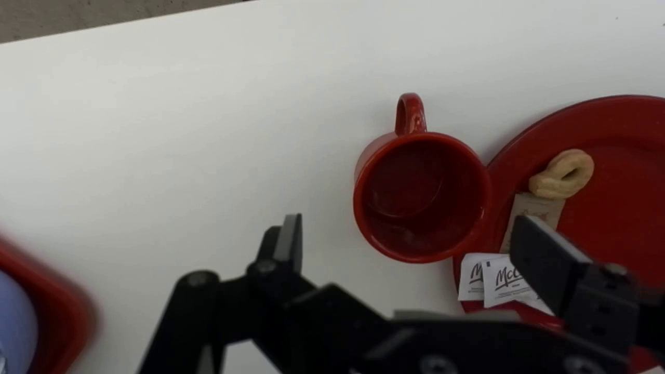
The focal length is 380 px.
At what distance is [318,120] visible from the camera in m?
0.32

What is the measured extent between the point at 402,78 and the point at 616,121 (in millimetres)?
175

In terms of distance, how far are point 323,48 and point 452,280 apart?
238 mm

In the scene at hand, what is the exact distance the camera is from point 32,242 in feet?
1.14

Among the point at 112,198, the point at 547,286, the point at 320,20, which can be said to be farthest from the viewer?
the point at 112,198

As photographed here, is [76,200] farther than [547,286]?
Yes

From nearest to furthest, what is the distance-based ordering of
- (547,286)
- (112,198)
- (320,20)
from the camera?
(547,286), (320,20), (112,198)

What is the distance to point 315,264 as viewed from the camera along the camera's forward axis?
0.35 m

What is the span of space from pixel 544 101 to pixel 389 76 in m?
0.13

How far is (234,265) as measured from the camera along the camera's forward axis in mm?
352

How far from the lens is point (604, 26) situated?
302 millimetres

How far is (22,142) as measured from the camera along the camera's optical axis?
0.33 m

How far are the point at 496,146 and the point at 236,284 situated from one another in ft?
0.91

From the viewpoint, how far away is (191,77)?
31.4 centimetres

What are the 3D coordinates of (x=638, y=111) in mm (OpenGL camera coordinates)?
(243, 61, -303)

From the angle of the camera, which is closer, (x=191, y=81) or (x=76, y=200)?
(x=191, y=81)

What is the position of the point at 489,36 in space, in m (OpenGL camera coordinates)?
(0.125, 0.121, -0.305)

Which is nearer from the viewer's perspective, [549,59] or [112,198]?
[549,59]

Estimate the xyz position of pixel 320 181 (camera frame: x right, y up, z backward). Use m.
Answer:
(-0.011, 0.006, -0.334)

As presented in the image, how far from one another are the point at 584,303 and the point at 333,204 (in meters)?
0.25

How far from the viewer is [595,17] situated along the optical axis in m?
0.30

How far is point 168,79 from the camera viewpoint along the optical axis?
1.030 ft

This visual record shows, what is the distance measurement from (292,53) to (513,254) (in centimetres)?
23.0
